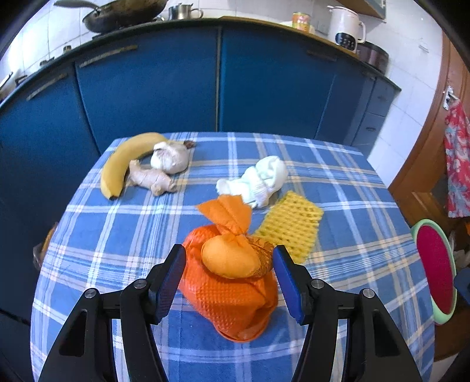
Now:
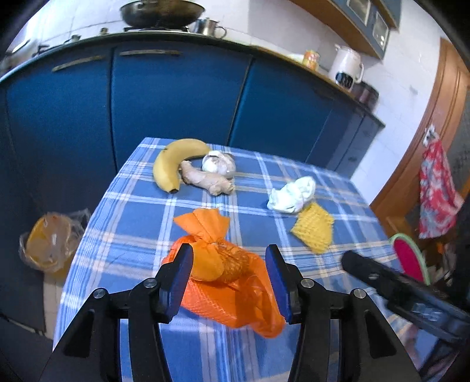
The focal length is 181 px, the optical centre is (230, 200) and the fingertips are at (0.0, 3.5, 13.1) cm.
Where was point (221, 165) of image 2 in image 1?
[165, 159]
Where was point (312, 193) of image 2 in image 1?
[278, 179]
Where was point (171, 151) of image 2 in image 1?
[119, 152]
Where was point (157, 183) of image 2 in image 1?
[101, 190]
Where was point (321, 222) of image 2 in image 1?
[301, 219]
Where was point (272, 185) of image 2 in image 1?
[238, 172]
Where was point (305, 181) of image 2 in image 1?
[266, 163]
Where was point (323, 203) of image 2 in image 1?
[314, 188]
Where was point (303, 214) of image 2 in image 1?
[275, 208]
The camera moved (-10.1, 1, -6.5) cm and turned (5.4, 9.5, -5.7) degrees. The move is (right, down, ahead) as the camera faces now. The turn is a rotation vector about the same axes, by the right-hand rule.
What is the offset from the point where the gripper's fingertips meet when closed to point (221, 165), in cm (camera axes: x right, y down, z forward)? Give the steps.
In image 1: (165, 159)
Lens distortion: small
Corrected for the turn = (165, 159) rotated by (-5.4, -9.5, 5.7) degrees = (134, 166)
Disparity in x = 134 - 221 = -87 px
Pixels from centre = 134 - 230 = -96 px
Depth = (focal length · move right - pixels from centre · move ahead) / disparity = (181 · (-10.1) - (-96) · (-6.5)) / (-87) = (-1828.1 - 624) / (-87) = -2452.1 / (-87) = 28.2 cm
Right of the camera = (x - centre x) · depth / focal length = (221 - 230) · 28.2 / 181 = -1.4 cm
Down from the camera = (y - centre y) · depth / focal length = (165 - 200) · 28.2 / 181 = -5.5 cm
From the fingertips = (right, down, depth) - fingertips = (-1.4, -5.5, 28.2) - (0.0, 3.5, 13.1) = (-1.4, -9.0, 15.1) cm
Would closing now pinch that exact spot? no
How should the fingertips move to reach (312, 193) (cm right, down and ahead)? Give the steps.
In image 1: (278, 179)
Lens distortion: too large to triangulate
Depth by eye ≈ 25.1 cm
Right of the camera ≈ 12.2 cm
Down from the camera ≈ -1.1 cm
From the fingertips = (right, down, depth) - fingertips = (12.2, -1.1, 25.1) - (0.0, 3.5, 13.1) = (12.2, -4.6, 12.0) cm
Would closing now pinch that exact spot? no
